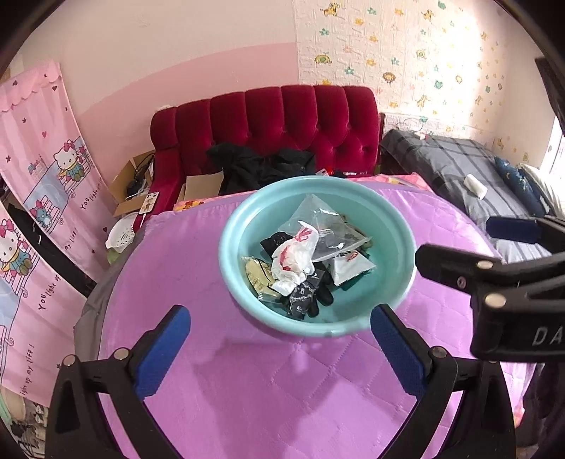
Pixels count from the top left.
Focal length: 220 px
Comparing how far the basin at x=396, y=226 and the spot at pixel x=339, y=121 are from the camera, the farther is the spot at pixel x=339, y=121.
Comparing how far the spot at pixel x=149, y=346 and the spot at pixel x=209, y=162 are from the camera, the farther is the spot at pixel x=209, y=162.
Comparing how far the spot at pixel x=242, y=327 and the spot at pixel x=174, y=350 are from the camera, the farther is the spot at pixel x=242, y=327.
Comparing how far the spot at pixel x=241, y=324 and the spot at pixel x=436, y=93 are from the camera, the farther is the spot at pixel x=436, y=93.
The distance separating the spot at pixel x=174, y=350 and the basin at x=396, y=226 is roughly 316 mm.
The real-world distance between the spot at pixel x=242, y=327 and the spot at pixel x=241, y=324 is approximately 5 mm.
